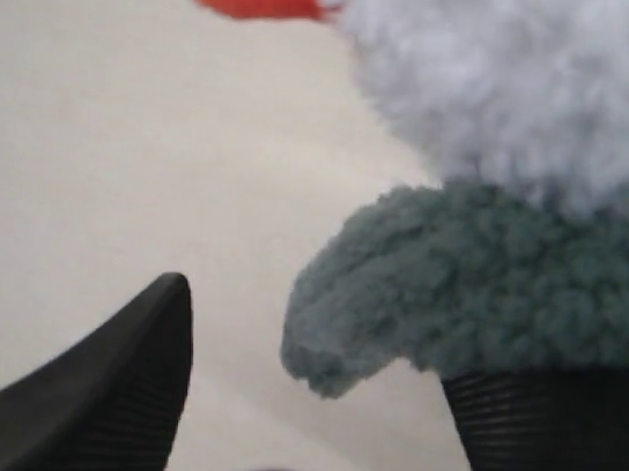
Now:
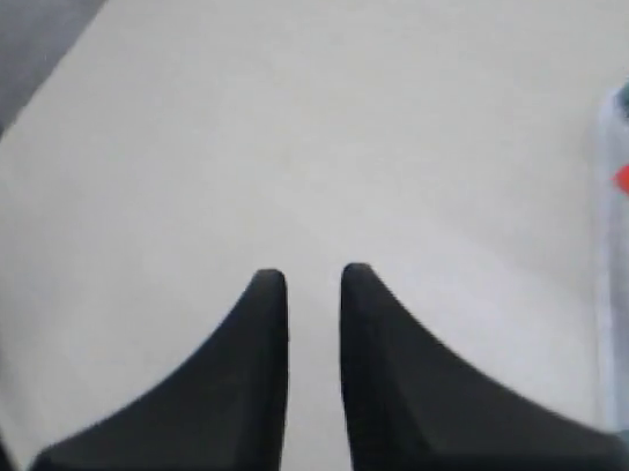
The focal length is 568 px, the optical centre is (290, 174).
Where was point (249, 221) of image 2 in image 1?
[42, 202]
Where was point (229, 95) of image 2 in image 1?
out of view
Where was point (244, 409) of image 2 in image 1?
on the gripper
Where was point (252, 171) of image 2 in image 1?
[33, 140]
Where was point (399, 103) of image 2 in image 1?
[161, 0]
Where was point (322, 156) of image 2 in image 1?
[97, 96]
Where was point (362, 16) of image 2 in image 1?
out of view
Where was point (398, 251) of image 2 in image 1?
[198, 186]
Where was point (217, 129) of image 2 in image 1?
out of view
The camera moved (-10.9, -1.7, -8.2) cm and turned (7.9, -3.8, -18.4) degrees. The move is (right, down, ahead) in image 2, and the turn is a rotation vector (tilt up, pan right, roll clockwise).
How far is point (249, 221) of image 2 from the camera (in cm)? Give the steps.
Match in image 1: (42, 202)
Lens distortion: small
Without the rotation = (42, 202) rotated by (-7.9, 3.8, 18.4) degrees = (75, 205)
Shift in x = 75 − 249 = -174 px
Pixels from centre = 75 − 290 = -215 px
Depth = (focal length × move right − pixels from centre × move ahead) ÷ shift = (568 × (-10.9) − (-215) × (-8.2)) ÷ (-174) = (-6191.2 − 1763) ÷ (-174) = -7954.2 ÷ (-174) = 45.7 cm
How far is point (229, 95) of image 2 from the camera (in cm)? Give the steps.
Match in image 1: out of view, so can't triangulate
Depth ≈ 54.0 cm
